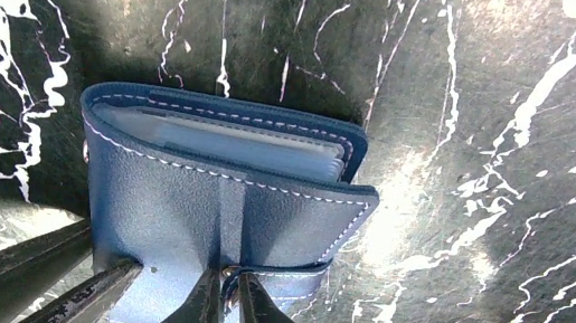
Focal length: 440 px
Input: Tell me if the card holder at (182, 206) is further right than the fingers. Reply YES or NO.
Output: NO
